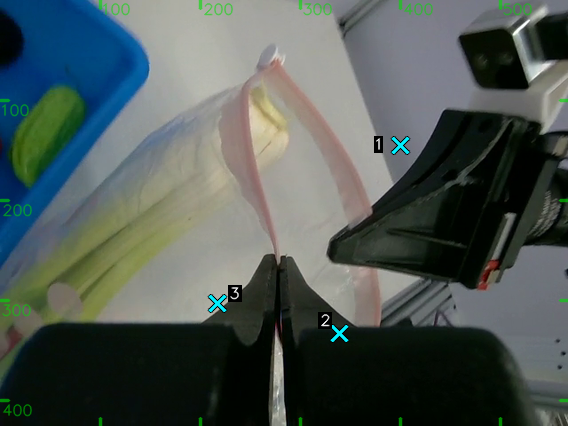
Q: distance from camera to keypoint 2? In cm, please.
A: 3.3 cm
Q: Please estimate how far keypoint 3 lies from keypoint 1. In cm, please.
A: 64.4 cm
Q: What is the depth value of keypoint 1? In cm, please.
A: 89.5 cm
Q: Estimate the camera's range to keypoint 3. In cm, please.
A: 49.3 cm
